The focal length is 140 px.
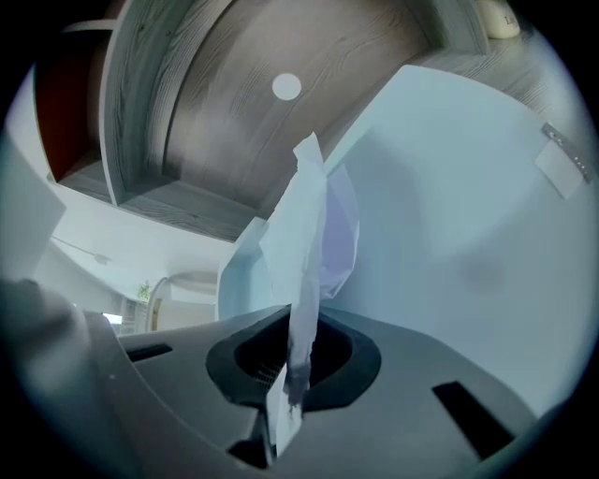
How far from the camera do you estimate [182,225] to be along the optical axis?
0.253 m

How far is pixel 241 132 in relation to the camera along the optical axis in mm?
226

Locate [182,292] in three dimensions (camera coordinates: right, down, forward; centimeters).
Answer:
(-120.0, 56.5, 114.2)

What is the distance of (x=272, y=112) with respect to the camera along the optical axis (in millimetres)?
205

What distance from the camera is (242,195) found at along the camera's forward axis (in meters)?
0.356

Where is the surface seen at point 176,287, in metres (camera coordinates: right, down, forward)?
(-1.141, 0.469, 1.022)

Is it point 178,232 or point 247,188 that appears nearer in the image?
point 247,188

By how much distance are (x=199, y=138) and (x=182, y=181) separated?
0.428 feet

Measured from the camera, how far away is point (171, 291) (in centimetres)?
108.8

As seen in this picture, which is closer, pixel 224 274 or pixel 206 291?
pixel 224 274

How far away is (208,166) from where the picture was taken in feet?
0.882

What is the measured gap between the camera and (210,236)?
292 millimetres

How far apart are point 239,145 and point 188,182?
17.0 centimetres

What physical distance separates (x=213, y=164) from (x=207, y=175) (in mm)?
38

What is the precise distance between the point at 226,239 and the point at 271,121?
0.889ft

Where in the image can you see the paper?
(304, 234)

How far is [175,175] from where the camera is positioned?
0.862 ft

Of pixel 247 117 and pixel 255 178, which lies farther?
pixel 255 178
